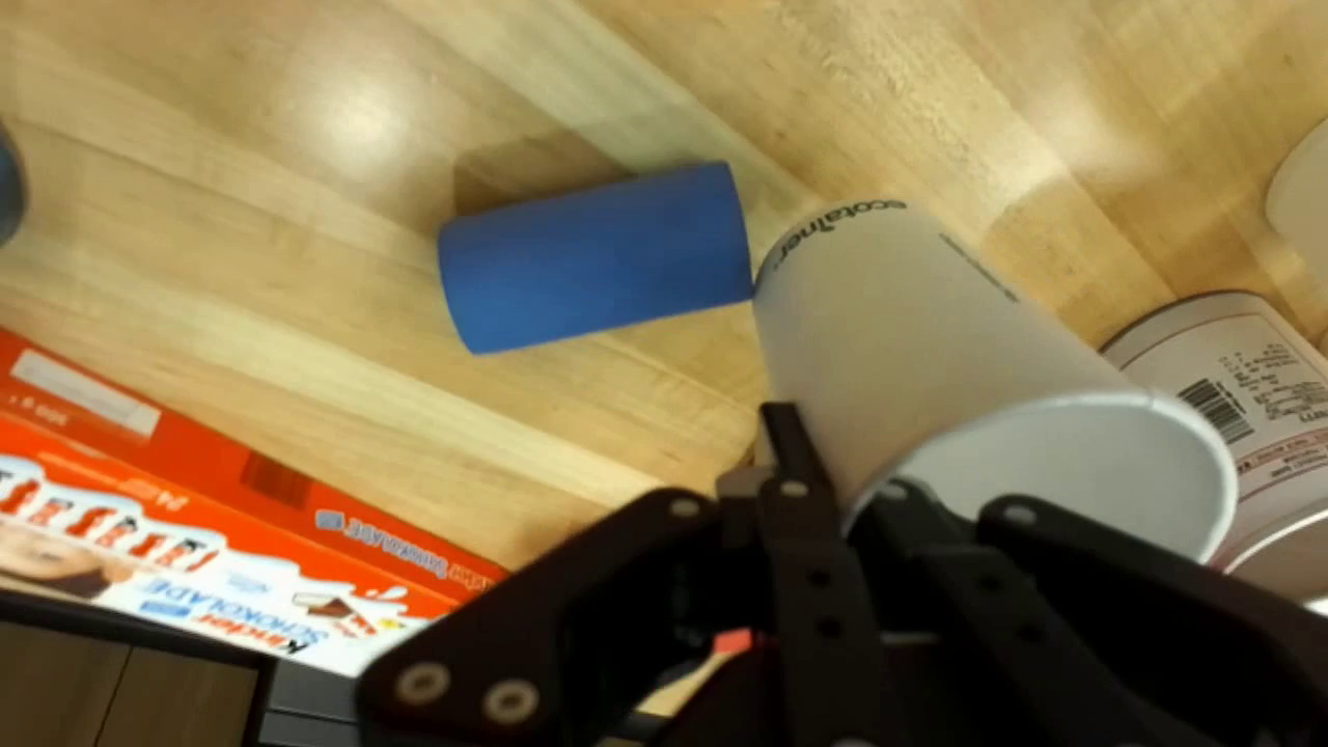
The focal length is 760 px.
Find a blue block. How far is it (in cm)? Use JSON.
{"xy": [615, 255], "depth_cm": 18.1}
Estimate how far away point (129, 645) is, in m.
2.022
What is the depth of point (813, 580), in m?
0.095
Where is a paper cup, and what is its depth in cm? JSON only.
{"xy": [951, 392], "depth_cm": 12.6}
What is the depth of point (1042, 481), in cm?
17.8
